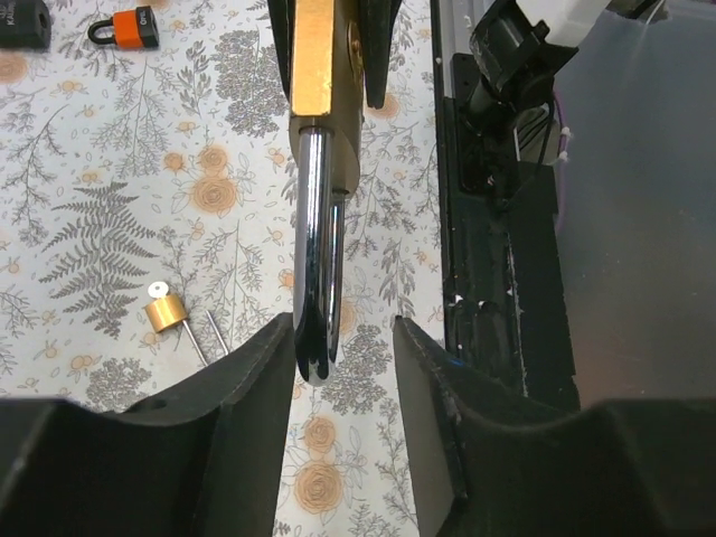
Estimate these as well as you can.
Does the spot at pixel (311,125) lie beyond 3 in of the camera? Yes
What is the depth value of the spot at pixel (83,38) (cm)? 48.3
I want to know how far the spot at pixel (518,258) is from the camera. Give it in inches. 18.2
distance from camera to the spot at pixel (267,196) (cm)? 44.7
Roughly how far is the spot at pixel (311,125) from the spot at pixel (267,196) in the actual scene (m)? 0.363
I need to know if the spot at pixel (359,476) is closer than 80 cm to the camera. Yes
